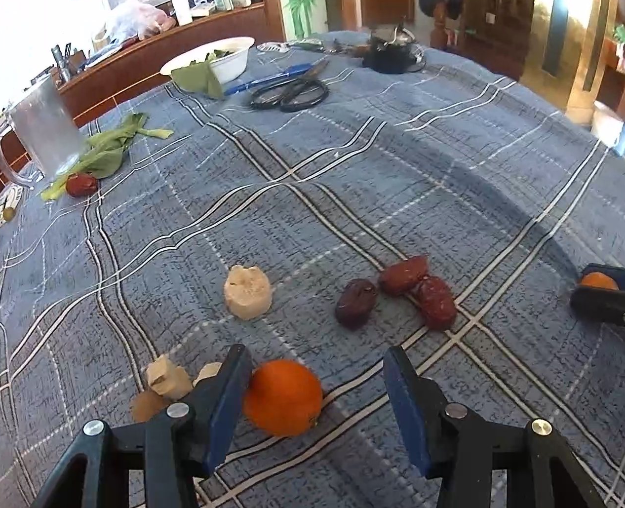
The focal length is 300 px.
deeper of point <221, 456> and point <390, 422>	Point <390, 422>.
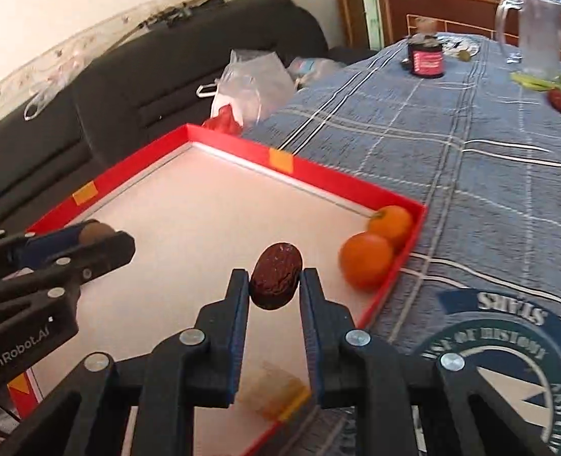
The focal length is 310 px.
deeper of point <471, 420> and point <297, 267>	Point <297, 267>.
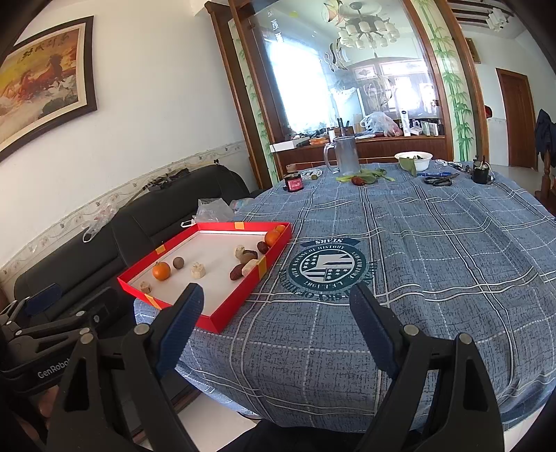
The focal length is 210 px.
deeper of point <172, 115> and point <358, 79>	Point <172, 115>.
